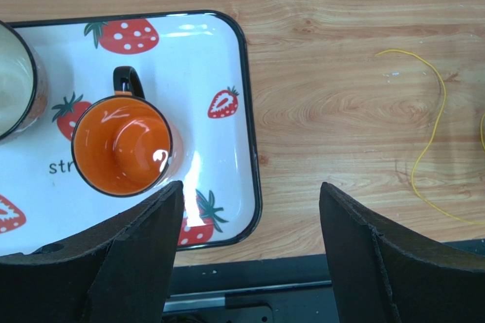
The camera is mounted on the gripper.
> For someone looking through this camera's viewfinder, is the orange mug on their right or left?
Left.
> If a printed copy of the photo were rotated by 180 degrees once, where would the orange mug be, right or left?
Right.
